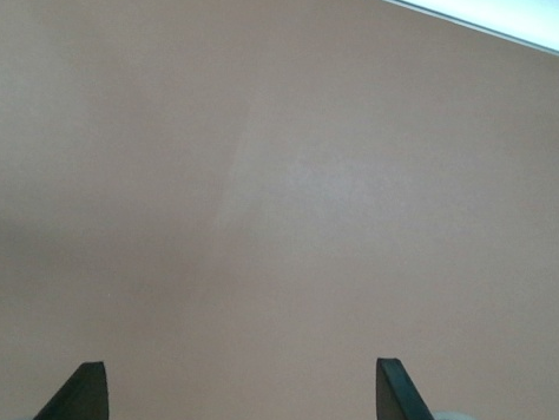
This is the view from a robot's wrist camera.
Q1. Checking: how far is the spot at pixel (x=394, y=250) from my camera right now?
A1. 65.2 centimeters

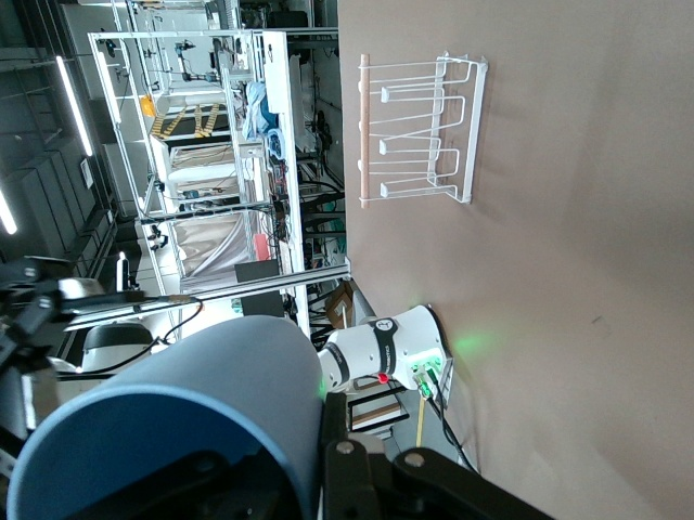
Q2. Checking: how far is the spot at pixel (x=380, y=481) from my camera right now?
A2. 10.8 centimeters

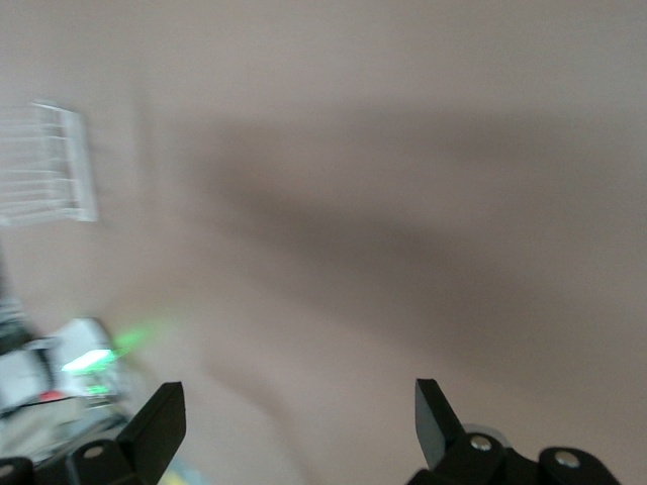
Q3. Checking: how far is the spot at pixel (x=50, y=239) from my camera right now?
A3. 105.0 centimeters

